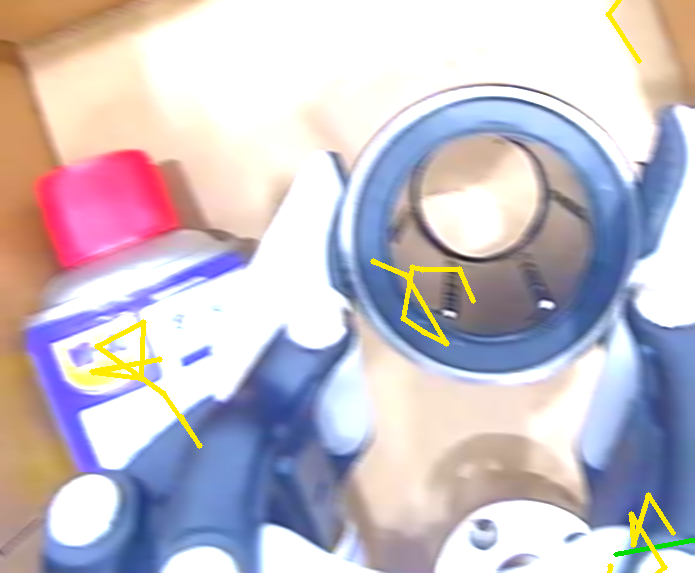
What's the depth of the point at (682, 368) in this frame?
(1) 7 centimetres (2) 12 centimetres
(1)

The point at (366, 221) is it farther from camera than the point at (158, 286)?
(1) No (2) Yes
(1)

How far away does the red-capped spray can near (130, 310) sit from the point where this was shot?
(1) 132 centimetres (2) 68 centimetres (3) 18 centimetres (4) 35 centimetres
(3)

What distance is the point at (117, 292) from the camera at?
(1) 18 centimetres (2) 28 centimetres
(1)

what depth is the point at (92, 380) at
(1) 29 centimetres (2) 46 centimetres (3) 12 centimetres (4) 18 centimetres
(4)

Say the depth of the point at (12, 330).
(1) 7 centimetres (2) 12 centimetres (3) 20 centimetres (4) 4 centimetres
(3)

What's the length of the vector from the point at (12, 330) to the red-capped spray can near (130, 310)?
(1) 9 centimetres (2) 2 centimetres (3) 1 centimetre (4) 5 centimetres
(4)

